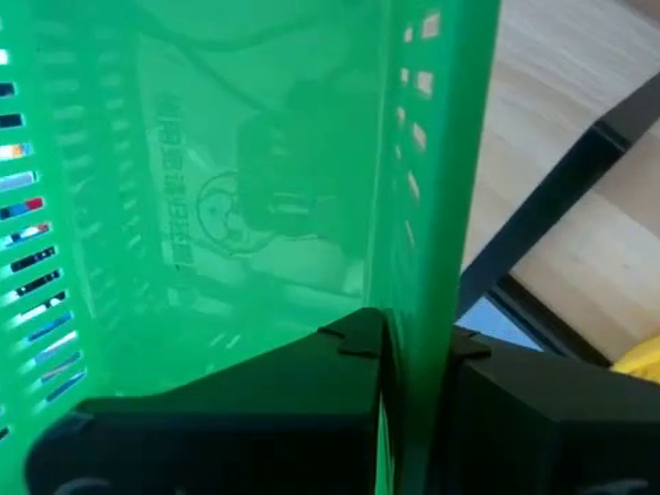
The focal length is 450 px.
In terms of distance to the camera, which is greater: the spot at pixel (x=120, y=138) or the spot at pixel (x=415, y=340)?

The spot at pixel (x=120, y=138)

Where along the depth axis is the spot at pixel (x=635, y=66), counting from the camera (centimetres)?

24.5 cm

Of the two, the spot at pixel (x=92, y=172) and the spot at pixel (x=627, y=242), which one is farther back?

The spot at pixel (x=627, y=242)

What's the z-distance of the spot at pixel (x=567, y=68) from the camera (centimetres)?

27.2 cm

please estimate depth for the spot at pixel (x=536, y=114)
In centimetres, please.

30.1 cm

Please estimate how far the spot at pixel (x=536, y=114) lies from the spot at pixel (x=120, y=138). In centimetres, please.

26.1 cm

